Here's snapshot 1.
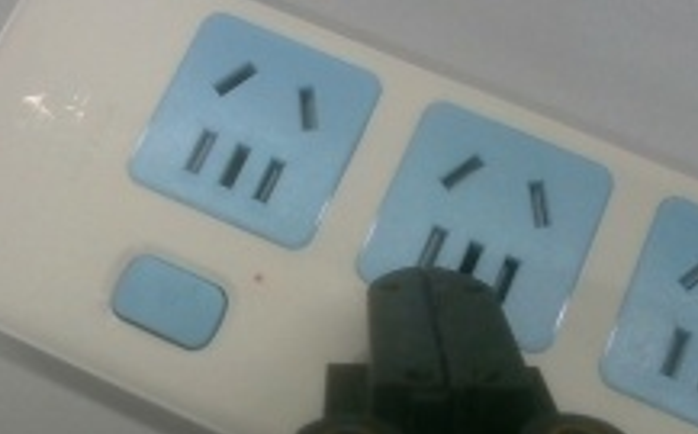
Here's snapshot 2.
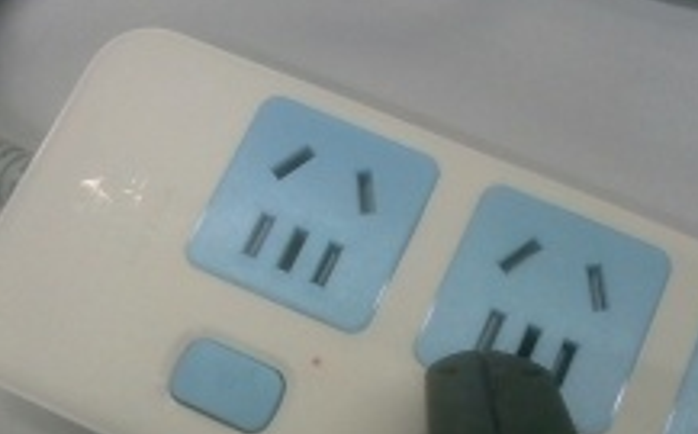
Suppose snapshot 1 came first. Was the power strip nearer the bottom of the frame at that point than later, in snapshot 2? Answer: no
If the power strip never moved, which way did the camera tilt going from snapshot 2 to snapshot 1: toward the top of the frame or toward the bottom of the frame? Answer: toward the bottom of the frame
